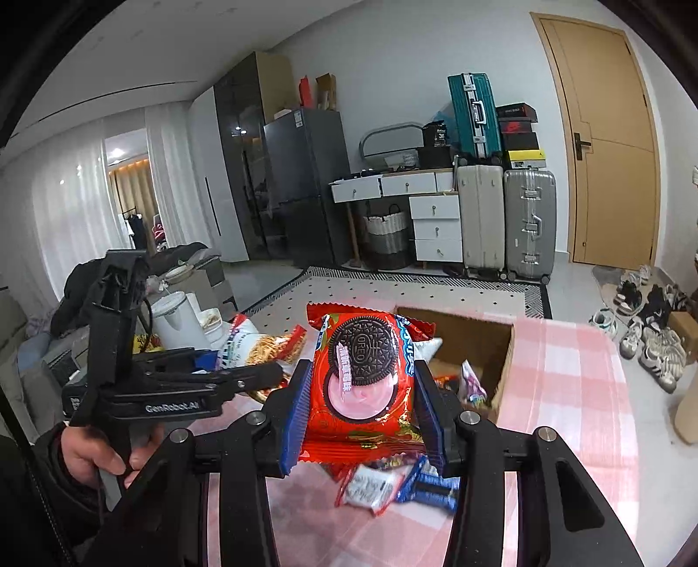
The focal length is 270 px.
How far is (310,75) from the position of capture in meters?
2.315

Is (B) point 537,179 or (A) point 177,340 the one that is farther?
(B) point 537,179

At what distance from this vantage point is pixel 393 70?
6.288 ft

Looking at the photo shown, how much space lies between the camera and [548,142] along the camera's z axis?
1597 millimetres

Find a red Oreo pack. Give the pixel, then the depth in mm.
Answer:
(362, 375), 111 mm

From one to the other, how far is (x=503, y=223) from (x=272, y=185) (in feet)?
8.261

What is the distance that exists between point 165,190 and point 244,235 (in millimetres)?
1588

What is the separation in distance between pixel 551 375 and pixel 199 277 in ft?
5.683

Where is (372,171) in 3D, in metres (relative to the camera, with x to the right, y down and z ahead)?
(0.105, -1.154, 2.222)

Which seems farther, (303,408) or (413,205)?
(413,205)

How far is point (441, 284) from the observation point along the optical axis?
209.9 cm

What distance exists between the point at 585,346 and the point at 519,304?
136.1cm

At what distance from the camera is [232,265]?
3.624m

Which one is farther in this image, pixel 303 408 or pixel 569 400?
pixel 569 400

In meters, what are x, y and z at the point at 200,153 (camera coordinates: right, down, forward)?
(-2.414, -2.195, 3.063)

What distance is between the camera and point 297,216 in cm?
271.0

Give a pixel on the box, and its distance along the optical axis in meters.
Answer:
[502, 349], 0.427 meters

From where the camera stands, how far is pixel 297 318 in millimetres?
1961

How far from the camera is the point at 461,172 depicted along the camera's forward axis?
5.750 ft

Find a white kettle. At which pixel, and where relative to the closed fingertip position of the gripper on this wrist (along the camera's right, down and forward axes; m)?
(175,319), offset (-0.579, 0.026, 0.557)
